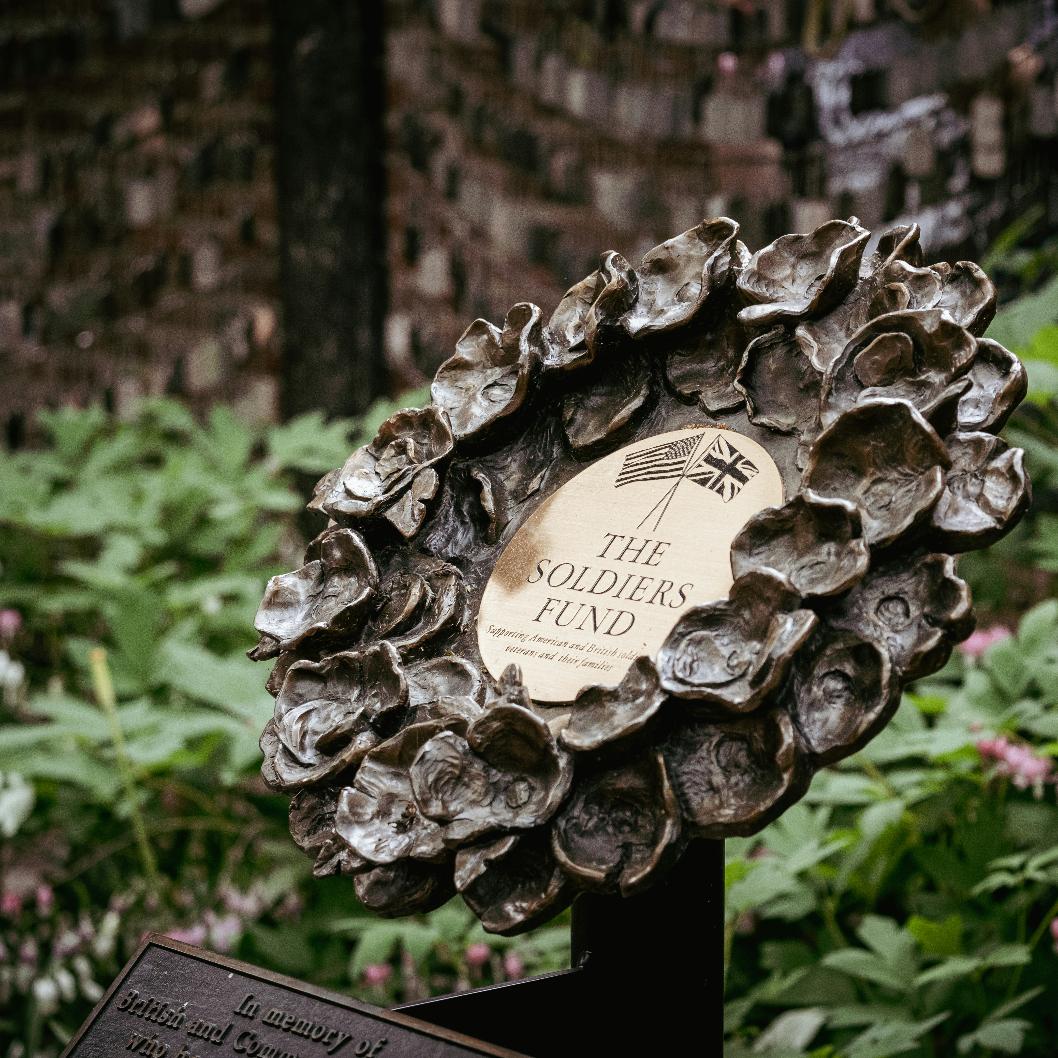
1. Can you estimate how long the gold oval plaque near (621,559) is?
approximately 18.0cm
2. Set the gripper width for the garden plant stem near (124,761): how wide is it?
approximately 0.9cm
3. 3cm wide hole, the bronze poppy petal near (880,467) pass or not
no
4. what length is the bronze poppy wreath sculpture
approximately 42.4cm
